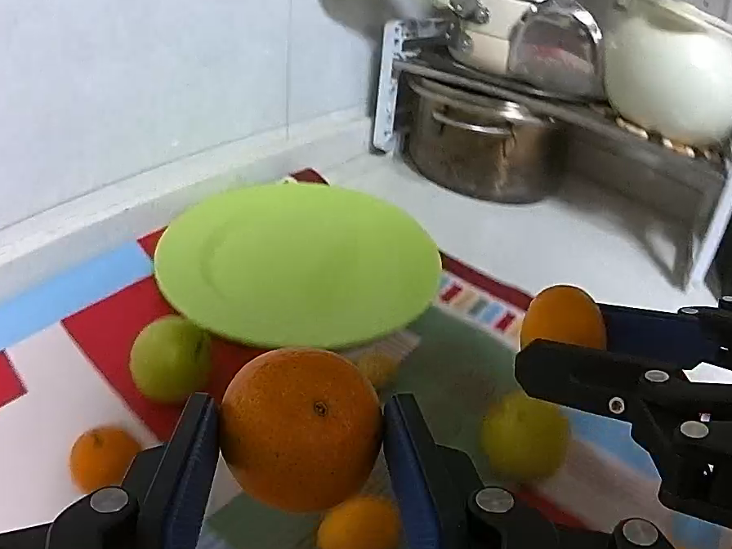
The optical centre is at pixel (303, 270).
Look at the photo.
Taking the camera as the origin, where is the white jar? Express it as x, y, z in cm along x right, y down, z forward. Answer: 32.5, -17.2, 32.1
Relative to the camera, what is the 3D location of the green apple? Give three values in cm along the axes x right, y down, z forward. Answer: -7.0, 4.4, 26.3
